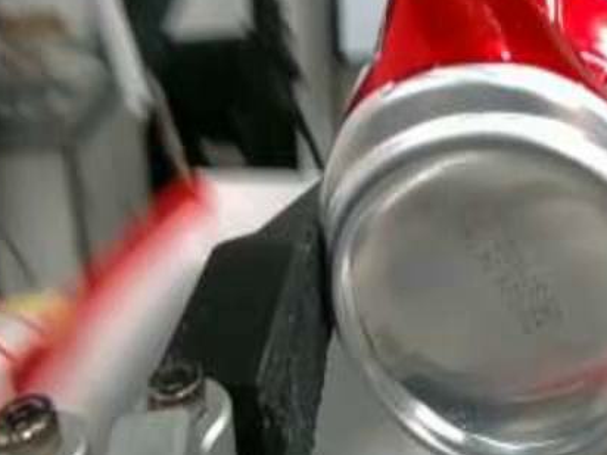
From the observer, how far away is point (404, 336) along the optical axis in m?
0.11

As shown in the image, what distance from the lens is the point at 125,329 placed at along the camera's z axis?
26.6 cm

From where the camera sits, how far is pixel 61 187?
65.90 inches

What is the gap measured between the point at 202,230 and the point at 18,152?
1.45 meters

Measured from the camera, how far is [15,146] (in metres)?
1.64

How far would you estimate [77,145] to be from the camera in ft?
5.65

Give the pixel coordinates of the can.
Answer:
(547, 13)

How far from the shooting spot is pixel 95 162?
6.107 feet

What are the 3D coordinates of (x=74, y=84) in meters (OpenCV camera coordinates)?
(-0.590, -0.284, 1.986)

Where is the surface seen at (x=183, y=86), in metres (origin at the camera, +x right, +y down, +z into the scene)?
(-0.412, -0.376, 2.597)

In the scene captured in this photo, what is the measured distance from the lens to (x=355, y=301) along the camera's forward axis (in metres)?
0.11

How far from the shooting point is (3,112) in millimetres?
1722
